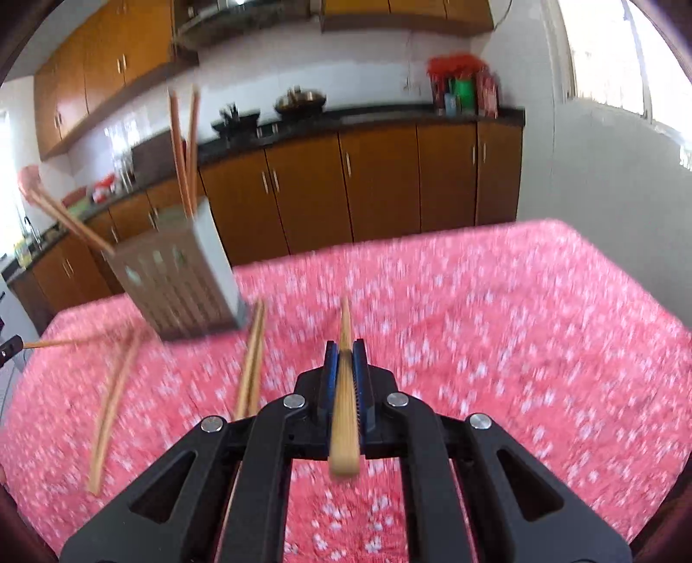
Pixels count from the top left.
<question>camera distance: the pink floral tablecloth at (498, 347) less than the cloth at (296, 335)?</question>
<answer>yes</answer>
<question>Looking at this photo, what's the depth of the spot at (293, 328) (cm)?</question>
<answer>Its depth is about 29.2 centimetres.</answer>
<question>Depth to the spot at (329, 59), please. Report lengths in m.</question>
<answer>1.359 metres or so.</answer>
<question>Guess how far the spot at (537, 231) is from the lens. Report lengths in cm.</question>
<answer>40.5 centimetres from the camera.</answer>
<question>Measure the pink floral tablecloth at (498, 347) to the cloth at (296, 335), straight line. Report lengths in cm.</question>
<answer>Looks like 21.2 centimetres.</answer>
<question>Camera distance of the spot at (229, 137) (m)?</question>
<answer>1.329 metres or so.</answer>
